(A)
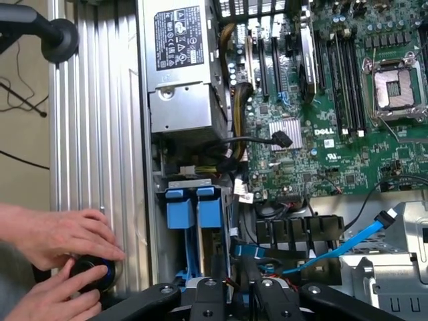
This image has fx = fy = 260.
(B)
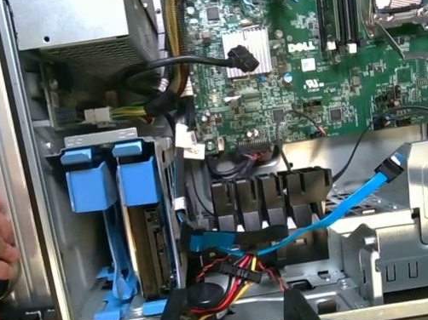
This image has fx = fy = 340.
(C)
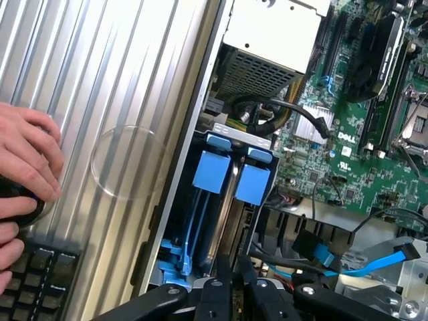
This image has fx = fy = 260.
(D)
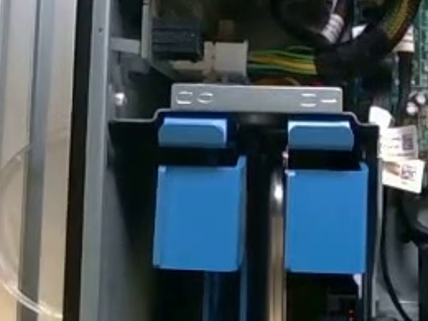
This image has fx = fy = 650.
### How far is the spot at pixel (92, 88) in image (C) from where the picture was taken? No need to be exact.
about 33 cm

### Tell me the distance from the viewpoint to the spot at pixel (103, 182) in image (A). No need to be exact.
about 46 cm

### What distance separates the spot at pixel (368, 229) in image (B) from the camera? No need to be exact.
about 22 cm

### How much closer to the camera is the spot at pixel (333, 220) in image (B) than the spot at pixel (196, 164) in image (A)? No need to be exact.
17 cm

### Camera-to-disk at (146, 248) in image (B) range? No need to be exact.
about 22 cm

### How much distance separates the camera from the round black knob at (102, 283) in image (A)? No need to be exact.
about 41 cm

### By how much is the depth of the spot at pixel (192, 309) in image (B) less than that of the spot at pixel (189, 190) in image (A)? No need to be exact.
7 cm

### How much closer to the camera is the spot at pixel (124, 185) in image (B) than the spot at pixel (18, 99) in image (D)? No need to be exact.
14 cm

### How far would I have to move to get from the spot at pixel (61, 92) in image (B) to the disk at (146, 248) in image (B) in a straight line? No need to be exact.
about 12 cm

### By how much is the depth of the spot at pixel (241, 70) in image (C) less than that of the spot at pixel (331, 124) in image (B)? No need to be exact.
14 cm

